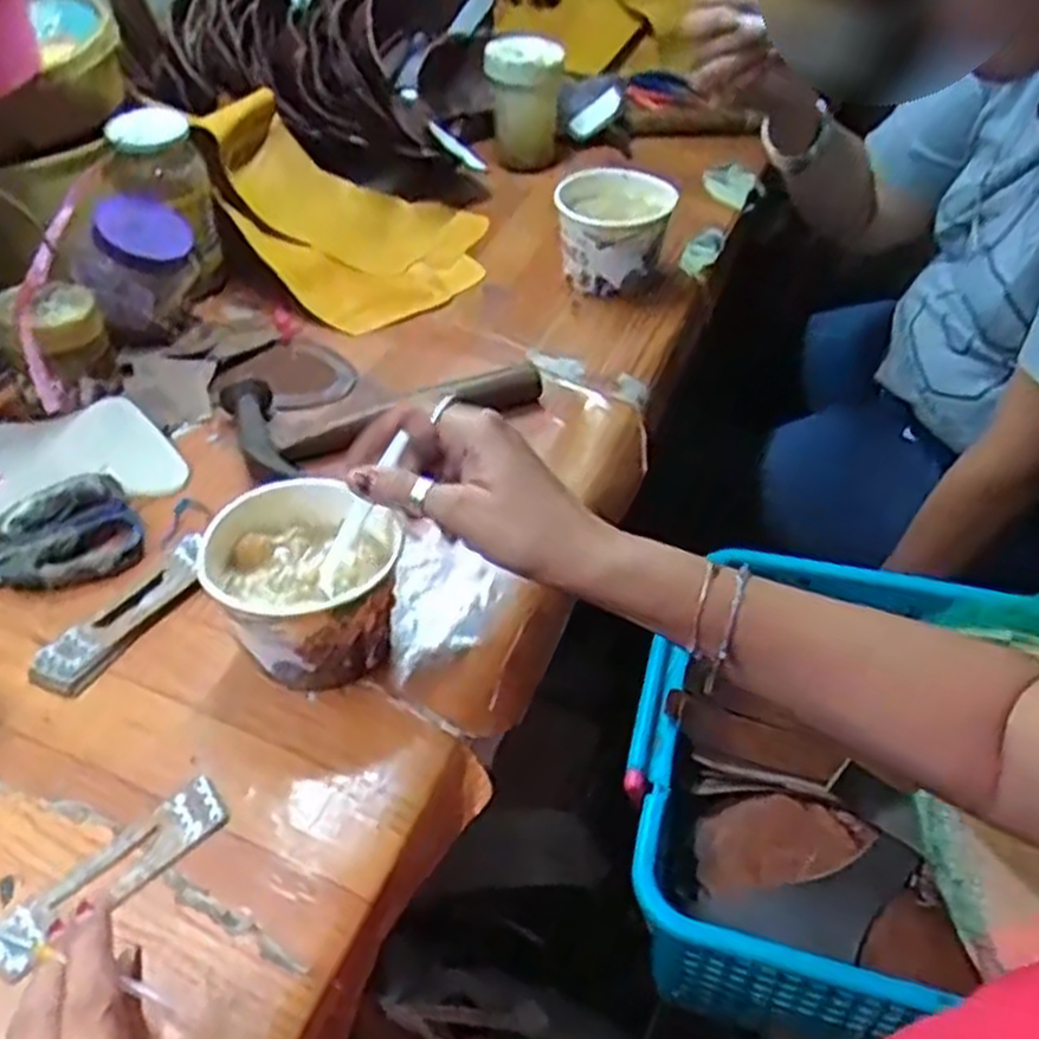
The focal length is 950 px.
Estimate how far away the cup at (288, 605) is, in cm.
50.1
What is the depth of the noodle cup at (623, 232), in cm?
78.3
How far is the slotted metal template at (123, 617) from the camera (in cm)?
53.3
